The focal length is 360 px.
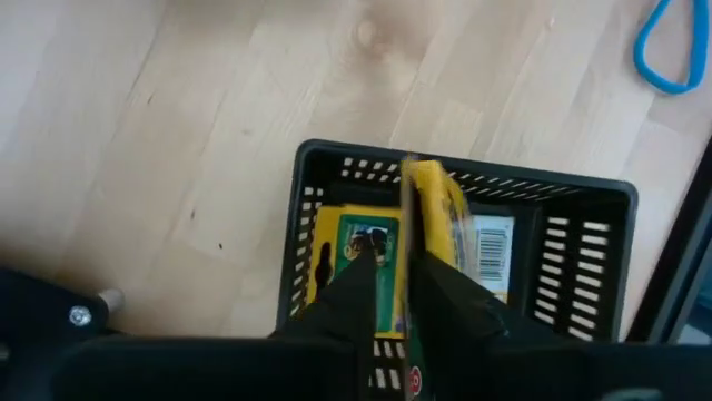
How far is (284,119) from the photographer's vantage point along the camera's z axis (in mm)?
200

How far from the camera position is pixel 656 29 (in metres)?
0.22

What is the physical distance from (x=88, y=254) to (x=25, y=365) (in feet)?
0.18

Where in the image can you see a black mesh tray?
(580, 269)

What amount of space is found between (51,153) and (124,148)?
37 millimetres

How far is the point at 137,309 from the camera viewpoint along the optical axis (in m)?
0.20

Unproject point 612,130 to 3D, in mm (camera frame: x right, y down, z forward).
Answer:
(155, -45, 218)

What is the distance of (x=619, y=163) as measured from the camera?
0.22 metres

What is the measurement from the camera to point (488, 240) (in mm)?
208

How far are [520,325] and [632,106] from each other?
0.23 meters

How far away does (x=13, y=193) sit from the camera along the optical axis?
18.8 cm

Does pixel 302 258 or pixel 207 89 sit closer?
pixel 302 258

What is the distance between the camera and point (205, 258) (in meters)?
0.20

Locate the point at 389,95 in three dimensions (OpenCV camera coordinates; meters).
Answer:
(0.017, -0.062, 0.205)

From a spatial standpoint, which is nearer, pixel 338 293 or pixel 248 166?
pixel 338 293

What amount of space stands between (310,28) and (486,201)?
13.8 centimetres

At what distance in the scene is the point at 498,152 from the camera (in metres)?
0.21
